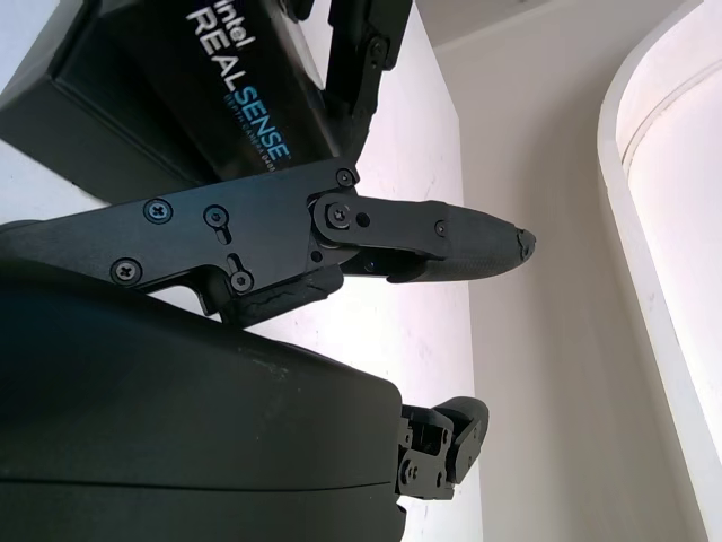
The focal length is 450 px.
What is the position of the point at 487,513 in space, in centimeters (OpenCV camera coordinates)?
(16.5, 33.8, 61.7)

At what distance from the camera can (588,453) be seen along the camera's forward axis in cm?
58.3

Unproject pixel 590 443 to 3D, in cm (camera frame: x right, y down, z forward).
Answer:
(29.2, 22.7, 58.4)

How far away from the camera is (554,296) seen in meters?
0.66

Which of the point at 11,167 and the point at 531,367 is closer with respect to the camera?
the point at 11,167

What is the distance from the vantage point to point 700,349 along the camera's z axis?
575 millimetres

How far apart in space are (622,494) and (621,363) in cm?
16.4

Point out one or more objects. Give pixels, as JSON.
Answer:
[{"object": "box", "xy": [193, 79]}]

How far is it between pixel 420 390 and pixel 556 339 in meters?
0.29

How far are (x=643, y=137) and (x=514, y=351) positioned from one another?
0.38m

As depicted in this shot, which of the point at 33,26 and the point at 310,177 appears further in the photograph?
the point at 33,26

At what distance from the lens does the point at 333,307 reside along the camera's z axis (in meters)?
0.31

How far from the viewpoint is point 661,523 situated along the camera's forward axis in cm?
52.8

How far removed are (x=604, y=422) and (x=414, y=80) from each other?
527 mm

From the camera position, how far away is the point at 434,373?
49.2 cm

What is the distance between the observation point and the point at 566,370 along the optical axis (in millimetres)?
621

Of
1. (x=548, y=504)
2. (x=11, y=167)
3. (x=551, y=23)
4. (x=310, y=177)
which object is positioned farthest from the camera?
(x=551, y=23)

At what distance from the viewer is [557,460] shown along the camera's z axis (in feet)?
1.96
